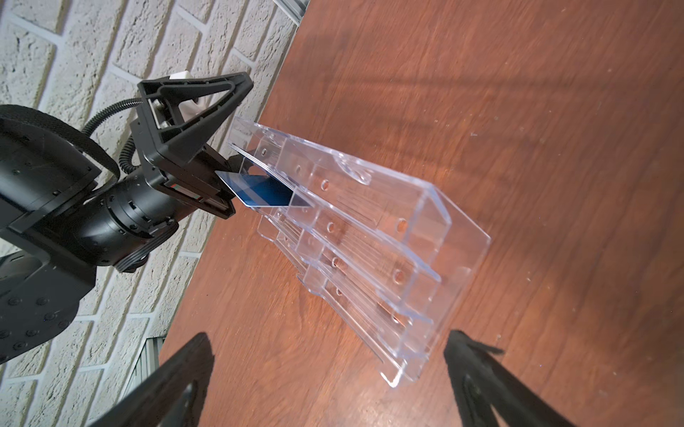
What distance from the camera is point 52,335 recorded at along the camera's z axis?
214mm

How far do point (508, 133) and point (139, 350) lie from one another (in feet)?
2.427

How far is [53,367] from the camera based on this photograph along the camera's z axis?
443 millimetres

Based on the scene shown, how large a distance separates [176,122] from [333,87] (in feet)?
0.581

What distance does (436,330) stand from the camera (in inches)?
6.09

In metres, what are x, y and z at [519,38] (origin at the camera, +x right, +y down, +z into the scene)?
(0.127, -0.106, 0.160)

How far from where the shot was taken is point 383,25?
0.254 meters

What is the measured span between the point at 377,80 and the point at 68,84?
0.418m

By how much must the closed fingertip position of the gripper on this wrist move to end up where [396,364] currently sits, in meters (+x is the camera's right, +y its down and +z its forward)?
(0.046, 0.050, 0.072)

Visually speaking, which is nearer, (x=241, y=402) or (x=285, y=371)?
(x=285, y=371)

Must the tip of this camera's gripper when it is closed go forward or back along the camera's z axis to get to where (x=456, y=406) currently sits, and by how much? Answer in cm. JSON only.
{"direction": "forward", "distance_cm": 4.4}

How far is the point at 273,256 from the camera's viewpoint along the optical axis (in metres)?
0.301

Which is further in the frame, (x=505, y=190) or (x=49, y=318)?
(x=49, y=318)

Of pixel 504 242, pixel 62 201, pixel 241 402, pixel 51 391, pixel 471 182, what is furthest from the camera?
pixel 51 391

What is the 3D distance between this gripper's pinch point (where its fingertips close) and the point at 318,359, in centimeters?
14.3

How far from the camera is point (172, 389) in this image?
71 millimetres

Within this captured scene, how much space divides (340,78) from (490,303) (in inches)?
10.22

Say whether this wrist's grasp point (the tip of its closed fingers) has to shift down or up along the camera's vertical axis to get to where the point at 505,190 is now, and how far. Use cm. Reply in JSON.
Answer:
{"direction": "up", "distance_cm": 6.2}

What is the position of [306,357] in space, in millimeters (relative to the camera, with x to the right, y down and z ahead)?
(-23, 130, 227)

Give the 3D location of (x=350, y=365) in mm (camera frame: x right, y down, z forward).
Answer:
(16, 117, 193)

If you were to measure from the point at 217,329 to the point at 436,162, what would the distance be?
359 mm

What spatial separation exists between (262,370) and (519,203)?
28.1 centimetres

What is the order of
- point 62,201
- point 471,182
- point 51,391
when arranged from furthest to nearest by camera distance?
point 51,391, point 62,201, point 471,182

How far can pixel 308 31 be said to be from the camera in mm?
364

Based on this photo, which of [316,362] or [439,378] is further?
[316,362]

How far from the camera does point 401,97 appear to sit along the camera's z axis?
217 mm

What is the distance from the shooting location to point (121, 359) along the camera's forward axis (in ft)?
1.692
